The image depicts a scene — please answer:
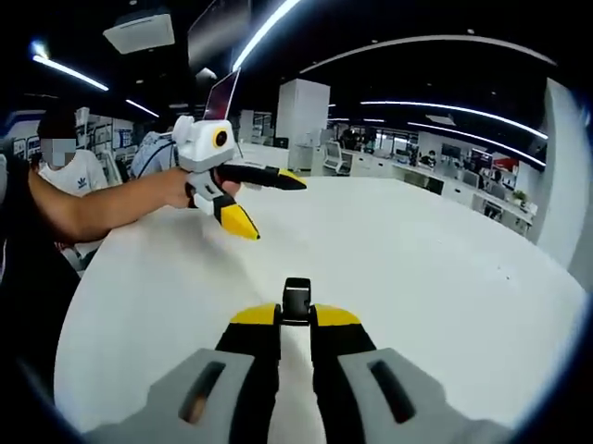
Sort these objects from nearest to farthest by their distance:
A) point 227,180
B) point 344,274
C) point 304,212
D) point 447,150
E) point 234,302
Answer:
point 234,302 < point 344,274 < point 227,180 < point 304,212 < point 447,150

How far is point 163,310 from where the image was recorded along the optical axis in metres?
0.14

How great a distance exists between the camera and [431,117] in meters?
3.66

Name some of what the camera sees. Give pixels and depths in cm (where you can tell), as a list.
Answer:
- worktop (417, 268): 22.8 cm
- white shirt (69, 170)

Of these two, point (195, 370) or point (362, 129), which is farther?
point (362, 129)

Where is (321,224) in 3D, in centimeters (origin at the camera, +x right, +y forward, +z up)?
(4.6, 34.3, -0.5)

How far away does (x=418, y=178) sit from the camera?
2.47 metres

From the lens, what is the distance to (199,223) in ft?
1.02

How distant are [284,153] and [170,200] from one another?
1881 millimetres

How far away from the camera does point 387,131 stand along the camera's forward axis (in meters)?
4.62

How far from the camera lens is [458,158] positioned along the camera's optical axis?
3252 mm

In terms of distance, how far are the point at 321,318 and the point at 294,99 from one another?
16.446ft

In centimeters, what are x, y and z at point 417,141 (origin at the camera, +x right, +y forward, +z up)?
(321.6, 412.3, 213.3)

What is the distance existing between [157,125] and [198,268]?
6605 mm

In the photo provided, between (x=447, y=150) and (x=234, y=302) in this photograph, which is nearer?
(x=234, y=302)

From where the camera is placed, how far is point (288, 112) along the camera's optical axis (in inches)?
171.30

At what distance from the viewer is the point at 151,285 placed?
16.3cm

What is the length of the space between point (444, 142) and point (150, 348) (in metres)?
5.50
